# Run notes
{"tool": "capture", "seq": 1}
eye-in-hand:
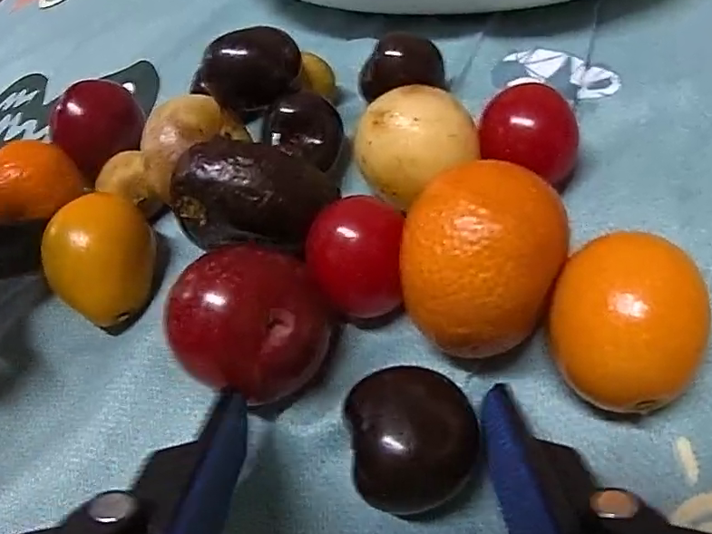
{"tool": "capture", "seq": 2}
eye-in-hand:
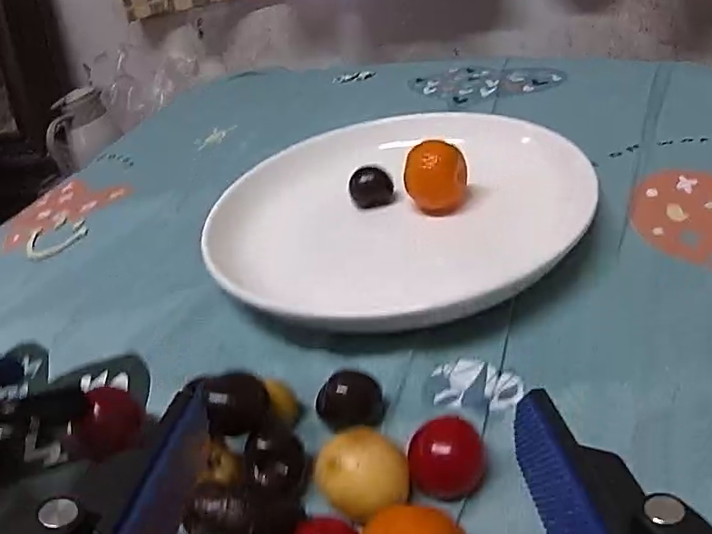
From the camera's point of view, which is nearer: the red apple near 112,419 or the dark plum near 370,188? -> The red apple
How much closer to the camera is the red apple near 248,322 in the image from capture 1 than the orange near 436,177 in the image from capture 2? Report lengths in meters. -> 0.230 m
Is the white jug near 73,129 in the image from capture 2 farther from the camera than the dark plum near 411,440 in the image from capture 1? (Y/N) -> Y
